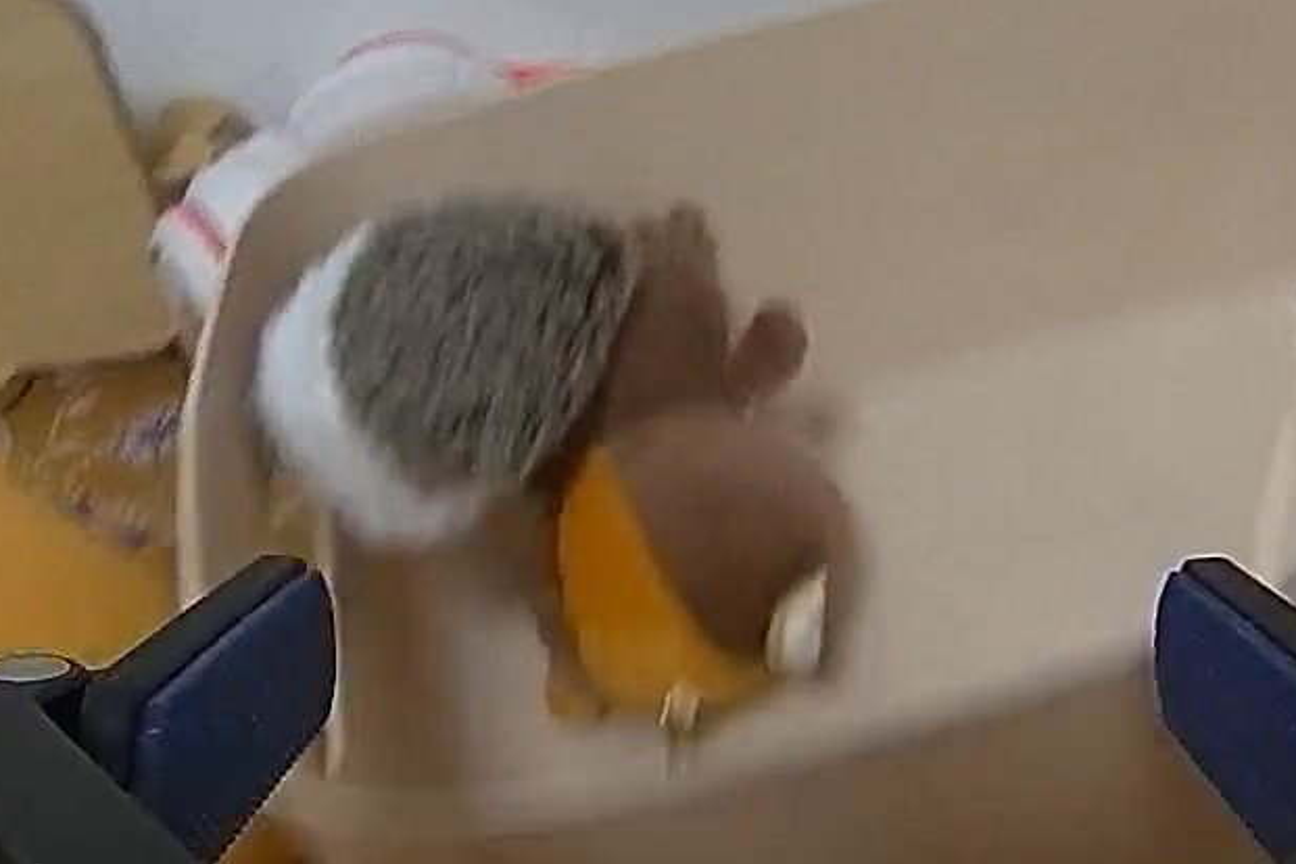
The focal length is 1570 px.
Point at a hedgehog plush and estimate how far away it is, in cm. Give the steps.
Pixel: (468, 355)
Edge pixels: (351, 232), (825, 621)
Apparent size = √((825 - 351)² + (621 - 232)²) = 613 px
Real size ≈ 12.7 cm
Depth = focal length · real size / apparent size = 1570 · 12.7 / 613 = 32.5 cm
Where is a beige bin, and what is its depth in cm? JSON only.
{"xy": [1153, 261], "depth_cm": 43.1}
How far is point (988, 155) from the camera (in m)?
0.41
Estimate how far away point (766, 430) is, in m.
0.35
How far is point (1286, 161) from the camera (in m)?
0.42
